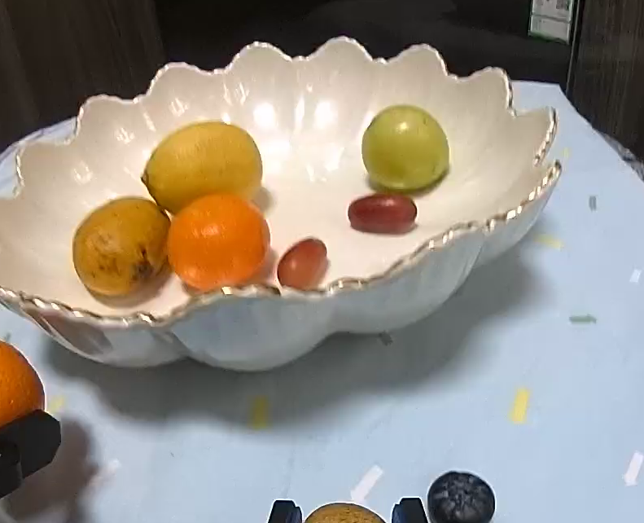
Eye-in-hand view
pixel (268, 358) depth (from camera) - 15.5 cm.
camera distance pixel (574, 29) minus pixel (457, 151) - 16.2 cm.
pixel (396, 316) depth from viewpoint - 16.2 cm.
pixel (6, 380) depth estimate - 13.1 cm.
